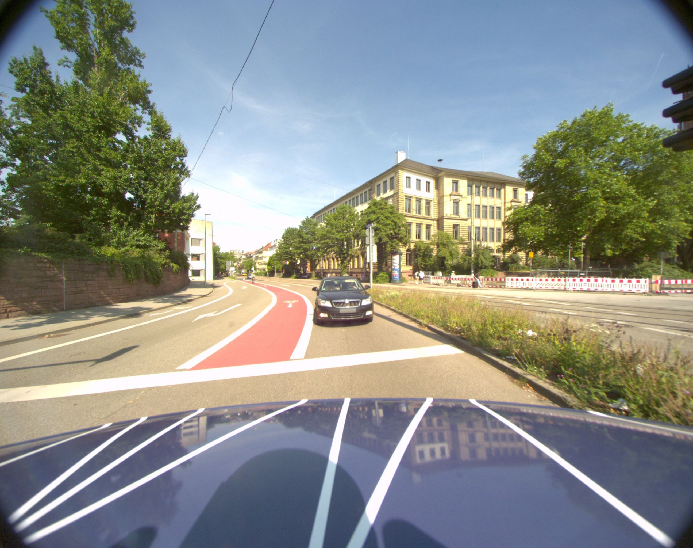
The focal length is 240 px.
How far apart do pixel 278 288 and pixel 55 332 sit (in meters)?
19.0

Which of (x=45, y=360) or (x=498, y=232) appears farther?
(x=498, y=232)

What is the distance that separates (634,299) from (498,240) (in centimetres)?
3782

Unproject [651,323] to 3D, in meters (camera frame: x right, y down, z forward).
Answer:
(9.53, 1.46, 7.64)

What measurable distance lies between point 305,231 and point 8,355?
184 ft

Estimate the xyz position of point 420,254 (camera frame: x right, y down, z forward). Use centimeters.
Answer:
(1240, -374, 4152)

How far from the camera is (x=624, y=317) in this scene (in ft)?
28.1

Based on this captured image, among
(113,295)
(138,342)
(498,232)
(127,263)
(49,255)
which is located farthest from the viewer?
(498,232)

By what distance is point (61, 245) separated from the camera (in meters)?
11.0

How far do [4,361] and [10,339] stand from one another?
2506mm

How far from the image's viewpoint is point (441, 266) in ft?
128

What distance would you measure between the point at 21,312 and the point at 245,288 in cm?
1932

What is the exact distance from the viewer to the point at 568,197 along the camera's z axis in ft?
103

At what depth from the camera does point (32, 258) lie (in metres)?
9.53

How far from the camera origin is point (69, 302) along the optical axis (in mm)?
10883

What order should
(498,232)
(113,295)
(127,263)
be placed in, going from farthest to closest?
(498,232) > (127,263) > (113,295)

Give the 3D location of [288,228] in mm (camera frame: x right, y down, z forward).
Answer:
(-18372, -14750, 74700)

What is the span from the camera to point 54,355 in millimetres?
5612

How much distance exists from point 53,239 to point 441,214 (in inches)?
1830

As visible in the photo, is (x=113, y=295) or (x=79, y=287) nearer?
(x=79, y=287)

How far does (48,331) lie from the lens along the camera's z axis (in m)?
7.74

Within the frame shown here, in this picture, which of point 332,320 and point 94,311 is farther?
point 94,311

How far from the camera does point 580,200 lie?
26849mm
